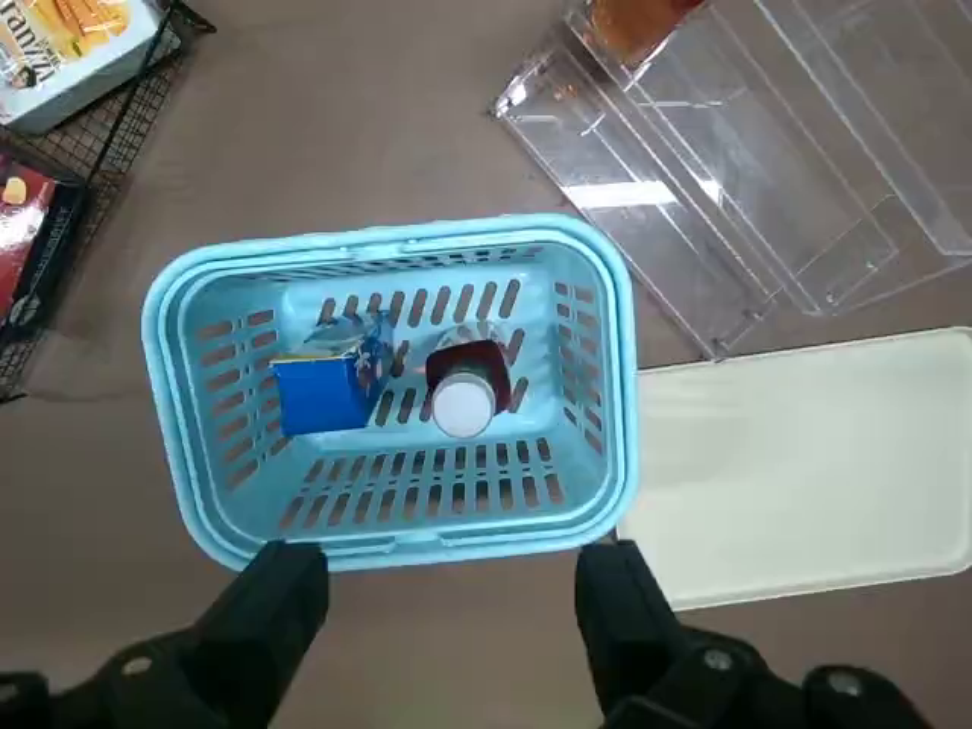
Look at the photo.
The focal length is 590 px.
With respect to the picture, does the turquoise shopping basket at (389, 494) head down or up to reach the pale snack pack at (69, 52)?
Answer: Up
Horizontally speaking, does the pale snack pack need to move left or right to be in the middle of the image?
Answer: Right
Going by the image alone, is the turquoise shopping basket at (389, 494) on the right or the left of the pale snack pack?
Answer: Right
